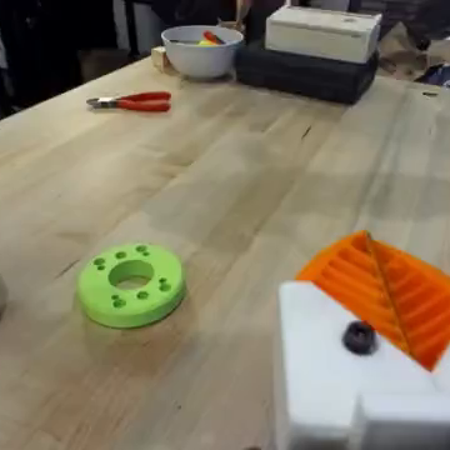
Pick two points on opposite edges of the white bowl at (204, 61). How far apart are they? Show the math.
True size ≈ 12.3 cm
Edges: (166, 51), (235, 51)
Size in pixels = 235 - 166 = 69 px
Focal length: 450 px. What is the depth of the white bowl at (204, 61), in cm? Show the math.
Depth = focal length × true size / size in pixels = 450 × 12.3 / 69 = 80.2 cm
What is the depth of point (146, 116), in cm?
70.8
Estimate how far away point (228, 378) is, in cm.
33.0
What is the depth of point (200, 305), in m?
0.387
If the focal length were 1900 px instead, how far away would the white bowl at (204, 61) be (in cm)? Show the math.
Depth = focal length × true size / size in pixels = 1900 × 12.3 / 69 = 338.7 cm
